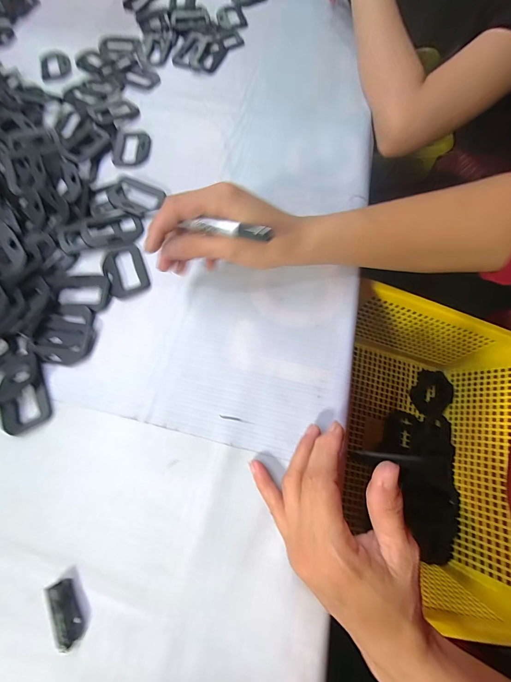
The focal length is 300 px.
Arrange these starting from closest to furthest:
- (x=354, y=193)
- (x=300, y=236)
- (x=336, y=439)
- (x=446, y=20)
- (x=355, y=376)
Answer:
(x=336, y=439)
(x=300, y=236)
(x=354, y=193)
(x=355, y=376)
(x=446, y=20)

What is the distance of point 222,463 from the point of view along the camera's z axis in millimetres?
236

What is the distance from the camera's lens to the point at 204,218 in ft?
0.739

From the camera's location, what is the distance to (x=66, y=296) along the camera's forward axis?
29.4 cm

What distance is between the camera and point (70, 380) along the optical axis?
0.872ft

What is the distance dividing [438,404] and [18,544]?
1.549ft

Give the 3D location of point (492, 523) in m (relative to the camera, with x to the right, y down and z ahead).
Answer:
(0.258, 0.199, 0.321)

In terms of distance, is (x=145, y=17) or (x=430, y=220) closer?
(x=430, y=220)

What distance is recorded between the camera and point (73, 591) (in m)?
0.208

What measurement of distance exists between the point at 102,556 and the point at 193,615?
77 millimetres

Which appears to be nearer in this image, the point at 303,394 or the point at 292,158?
the point at 303,394

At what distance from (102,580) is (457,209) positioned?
384 mm

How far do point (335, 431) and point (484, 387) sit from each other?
29.5 cm

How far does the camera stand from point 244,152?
1.156ft

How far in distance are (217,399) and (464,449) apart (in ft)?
1.076

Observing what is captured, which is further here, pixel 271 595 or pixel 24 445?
pixel 24 445

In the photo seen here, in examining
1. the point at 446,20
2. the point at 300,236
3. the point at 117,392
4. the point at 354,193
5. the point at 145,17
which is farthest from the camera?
the point at 446,20

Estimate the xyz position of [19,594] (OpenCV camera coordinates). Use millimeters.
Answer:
(-167, 179, 209)

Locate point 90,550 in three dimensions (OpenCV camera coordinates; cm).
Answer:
(-12.2, 15.4, 21.7)

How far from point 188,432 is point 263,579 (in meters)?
0.117

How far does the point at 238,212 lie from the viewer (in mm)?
223

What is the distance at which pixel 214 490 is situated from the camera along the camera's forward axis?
0.754 feet

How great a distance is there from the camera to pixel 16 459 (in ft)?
0.790
